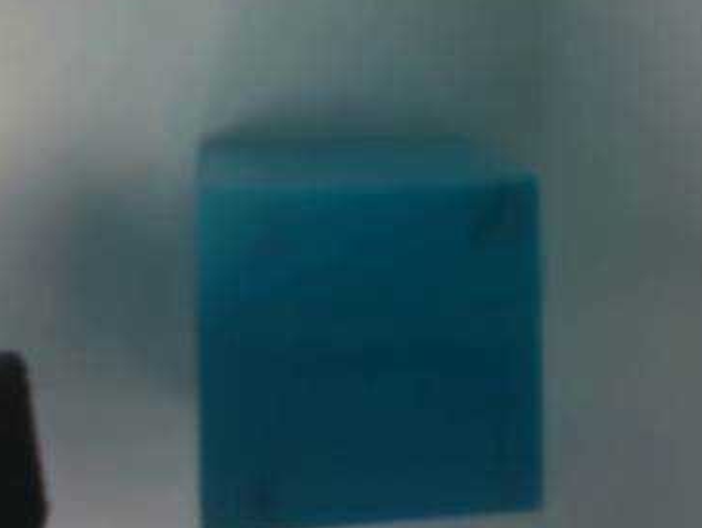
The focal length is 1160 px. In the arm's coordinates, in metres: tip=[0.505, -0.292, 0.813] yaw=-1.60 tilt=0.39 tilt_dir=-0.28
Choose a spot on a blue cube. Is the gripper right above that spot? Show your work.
Blue cube: at (367, 333)
Where the gripper would land: (413, 379)
Error right in the picture ≈ -0.005 m
Error up in the picture ≈ 0.005 m
Picture right, in the arm's axes = (cos(yaw), sin(yaw)) = (cos(-1.60), sin(-1.60)) = (-0.029, -1.000)
Picture up, in the arm's axes = (-sin(yaw), cos(yaw)) = (1.000, -0.029)
Move = error right · picture right + error up · picture up = -0.005 · (-0.029, -1.000) + 0.005 · (1.000, -0.029) = (0.005, 0.005) m
Target = tip + move = (0.505, -0.292) + (0.005, 0.005) = (0.510, -0.287) m
Length of the move = √(0.005² + 0.005²) = 0.007 m
Lined up (within 0.02 m)? 0.007 < 0.02, so yes
